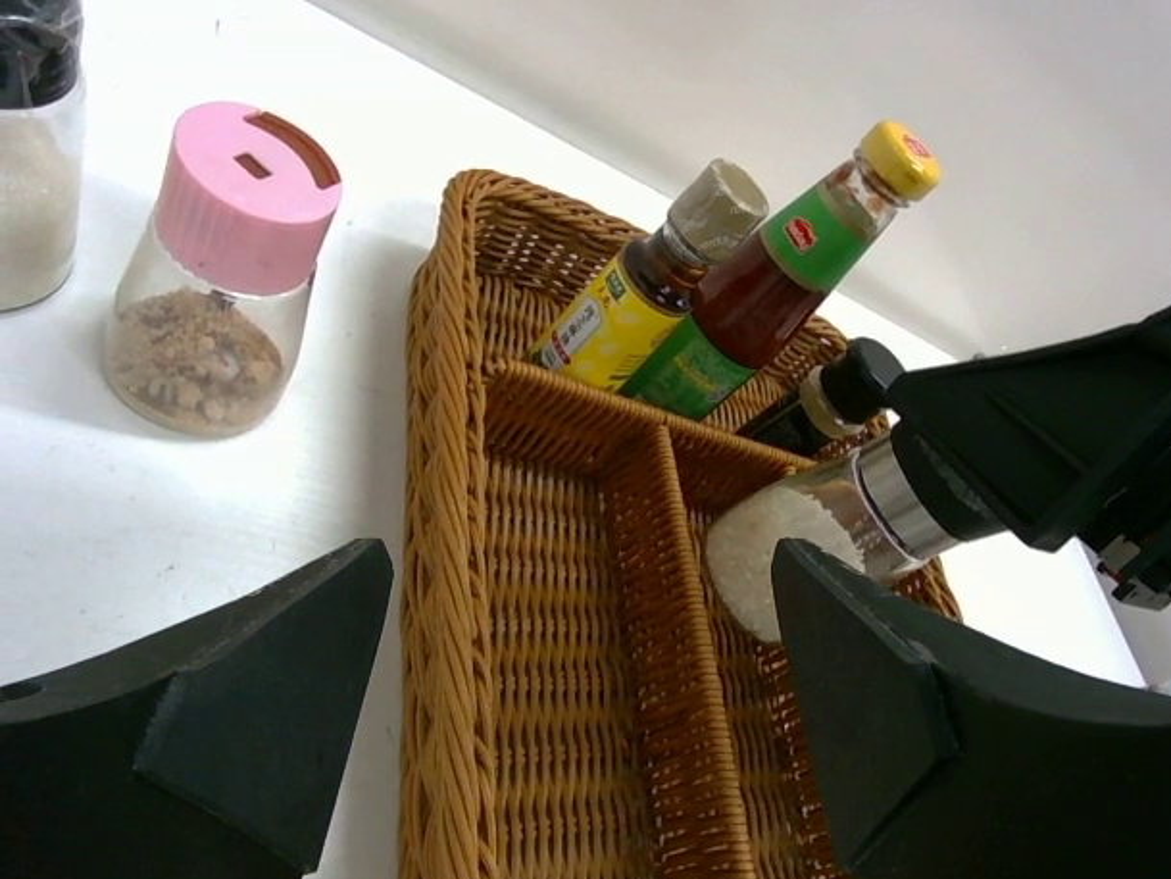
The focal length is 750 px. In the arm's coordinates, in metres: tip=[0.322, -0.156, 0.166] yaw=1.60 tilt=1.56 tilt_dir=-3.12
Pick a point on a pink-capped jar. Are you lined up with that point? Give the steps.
Pink-capped jar: at (206, 322)
Going straight down, the gripper lands at: (331, 753)
Offset right in the image: about -0.084 m
Offset up in the image: about 0.102 m
Image right, in the arm's axes = (cos(yaw), sin(yaw)) = (cos(1.60), sin(1.60)) = (-0.029, 1.000)
Image up, in the arm's axes = (-sin(yaw), cos(yaw)) = (-1.000, -0.029)
Move = offset right * image right + offset up * image up = -0.084 * (-0.029, 1.000) + 0.102 * (-1.000, -0.029) = (-0.100, -0.087) m
Target = tip + move = (0.322, -0.156) + (-0.100, -0.087) = (0.222, -0.243) m
Distance to move = sqrt((-0.100)^2 + (-0.087)^2) = 0.133 m
Lined up (within 0.02 m)? 0.133 >= 0.02, so no
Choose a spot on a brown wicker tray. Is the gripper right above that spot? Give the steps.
Brown wicker tray: at (604, 758)
Going straight down, the gripper lands at: (331, 753)
Offset right in the image: about 0.104 m
Offset up in the image: about 0.016 m
Image right, in the arm's axes = (cos(yaw), sin(yaw)) = (cos(1.60), sin(1.60)) = (-0.029, 1.000)
Image up, in the arm's axes = (-sin(yaw), cos(yaw)) = (-1.000, -0.029)
Move = offset right * image right + offset up * image up = 0.104 * (-0.029, 1.000) + 0.016 * (-1.000, -0.029) = (-0.019, 0.104) m
Target = tip + move = (0.322, -0.156) + (-0.019, 0.104) = (0.303, -0.052) m
Distance to move = sqrt((-0.019)^2 + 0.104^2) = 0.106 m
Lined up (within 0.02 m)? 0.106 >= 0.02, so no
